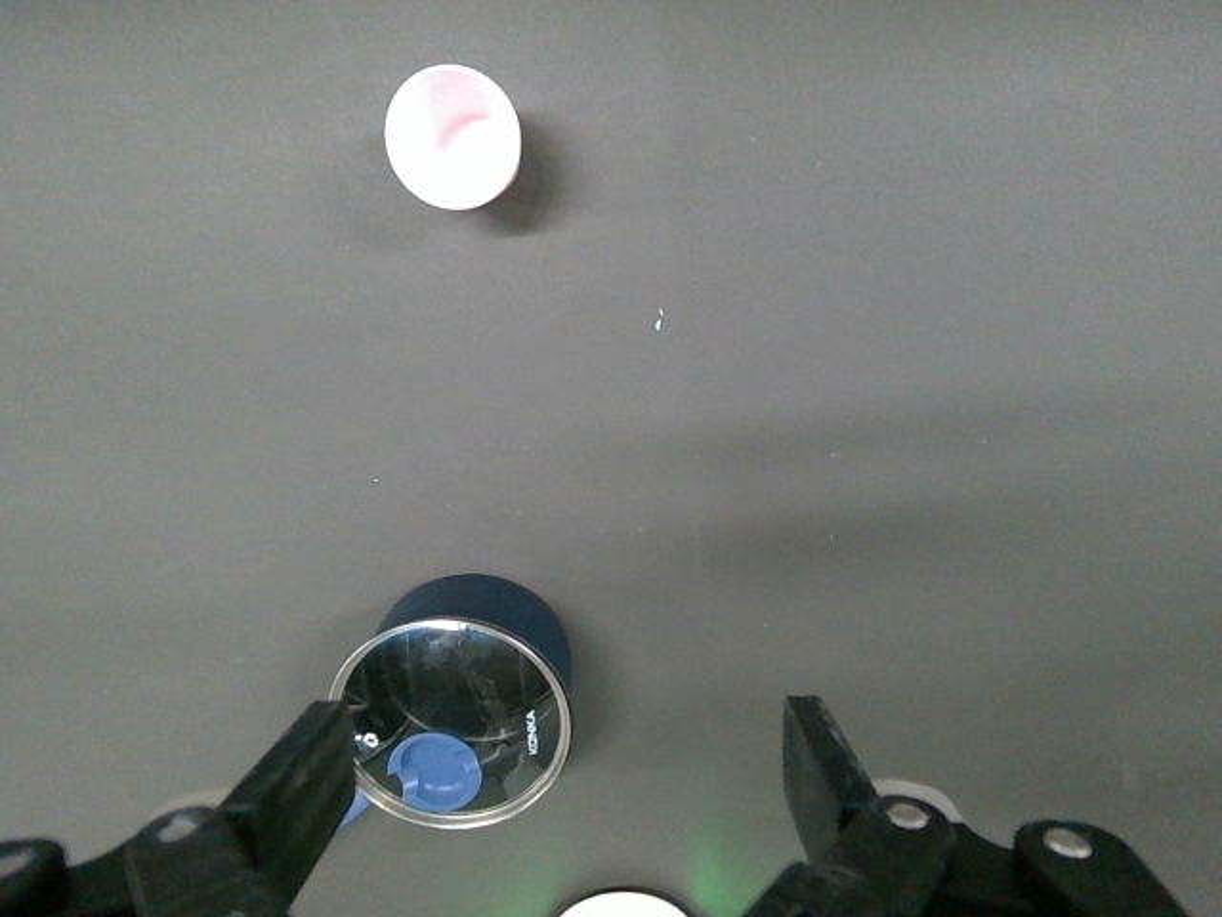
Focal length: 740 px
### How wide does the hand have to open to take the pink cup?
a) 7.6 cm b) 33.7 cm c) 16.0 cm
a)

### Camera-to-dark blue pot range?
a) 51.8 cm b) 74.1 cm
a)

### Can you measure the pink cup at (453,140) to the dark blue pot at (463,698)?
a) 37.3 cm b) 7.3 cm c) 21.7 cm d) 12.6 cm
a)

